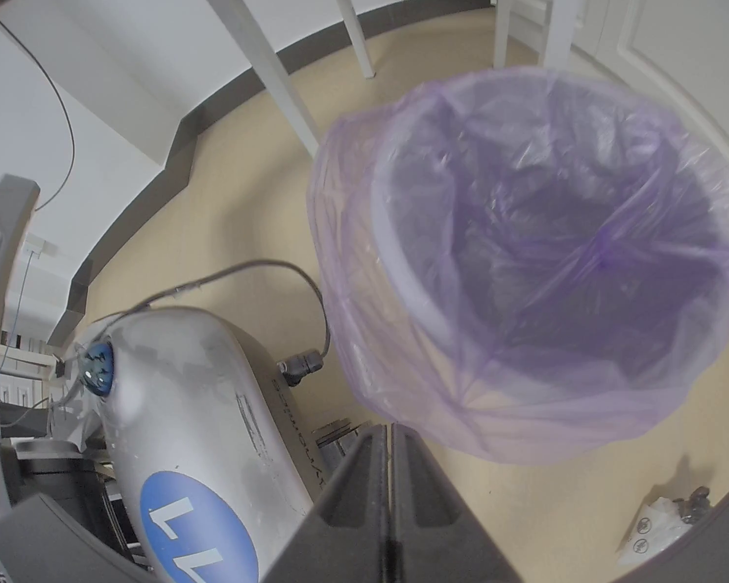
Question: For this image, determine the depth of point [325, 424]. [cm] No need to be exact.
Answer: ~33 cm

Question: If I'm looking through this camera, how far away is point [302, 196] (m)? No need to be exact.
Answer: ~0.48 m

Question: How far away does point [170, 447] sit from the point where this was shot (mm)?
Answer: ~113 mm

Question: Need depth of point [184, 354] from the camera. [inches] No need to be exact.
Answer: ~6 in

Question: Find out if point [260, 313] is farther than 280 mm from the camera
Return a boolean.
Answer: true

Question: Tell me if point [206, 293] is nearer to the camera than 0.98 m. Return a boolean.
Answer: true

